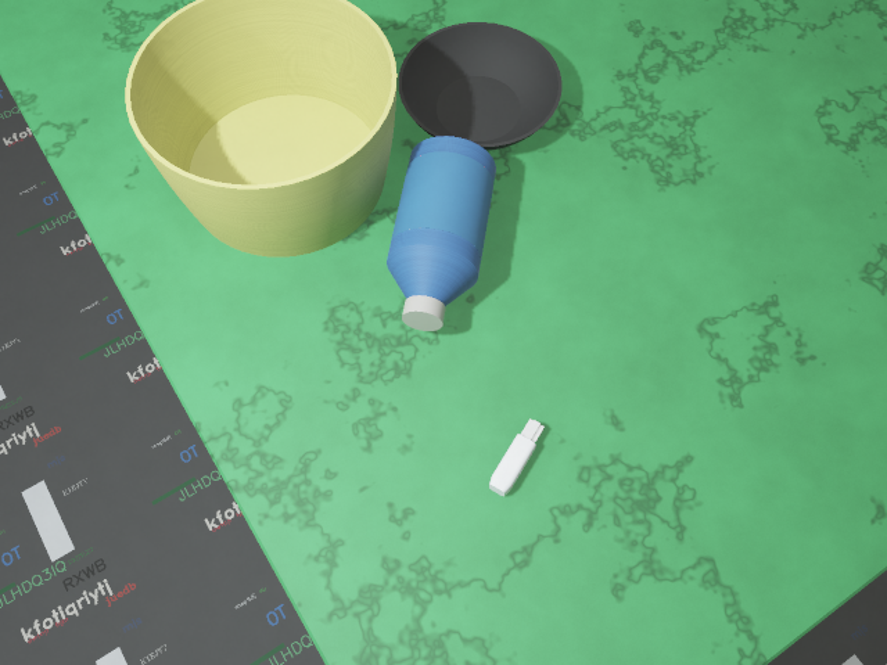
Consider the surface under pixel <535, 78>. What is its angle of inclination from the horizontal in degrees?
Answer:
Roughly 48 degrees.
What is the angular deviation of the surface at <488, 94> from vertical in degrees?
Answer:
Roughly 90 degrees.
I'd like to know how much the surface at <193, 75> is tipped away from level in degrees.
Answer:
Roughly 82 degrees.
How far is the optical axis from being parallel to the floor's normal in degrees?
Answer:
Roughly 26 degrees.
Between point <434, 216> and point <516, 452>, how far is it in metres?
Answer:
Roughly 0.177 m.
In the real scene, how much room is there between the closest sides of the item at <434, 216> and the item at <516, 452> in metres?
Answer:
Roughly 0.091 m.
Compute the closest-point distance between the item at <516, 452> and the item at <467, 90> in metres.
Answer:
Roughly 0.225 m.
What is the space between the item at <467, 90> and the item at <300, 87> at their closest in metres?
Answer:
Roughly 0.018 m.
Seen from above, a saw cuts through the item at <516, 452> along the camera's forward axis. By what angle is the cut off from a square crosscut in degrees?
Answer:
Roughly 58 degrees.
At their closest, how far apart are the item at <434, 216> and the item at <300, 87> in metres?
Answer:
Roughly 0.016 m.
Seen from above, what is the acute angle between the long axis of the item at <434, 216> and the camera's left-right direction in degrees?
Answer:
Roughly 81 degrees.
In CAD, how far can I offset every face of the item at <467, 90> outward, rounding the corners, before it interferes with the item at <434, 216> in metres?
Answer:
Roughly 0.019 m.
